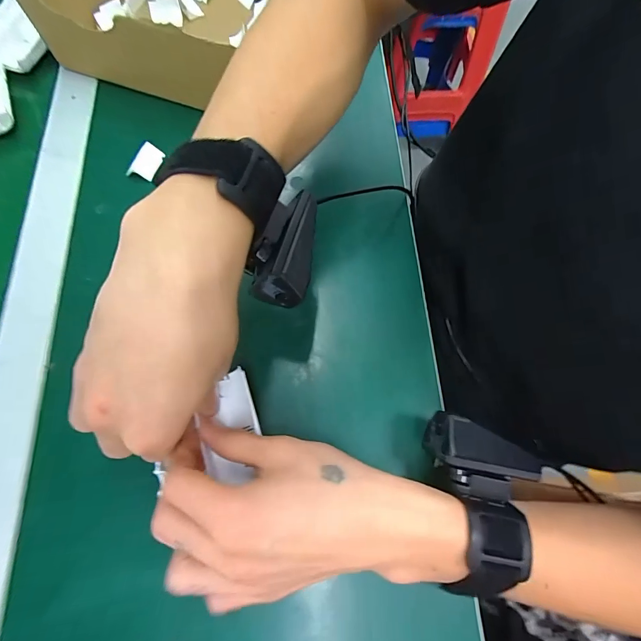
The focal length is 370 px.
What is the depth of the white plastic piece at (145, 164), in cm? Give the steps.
Edge pixels: (148, 141), (129, 176)
Actual size ≈ 3.6 cm
Apparent size = √((148 − 129)² + (176 − 141)²) = 40 px
Distance = focal length × actual size / apparent size = 370 × 3.6 / 40 = 33.3 cm
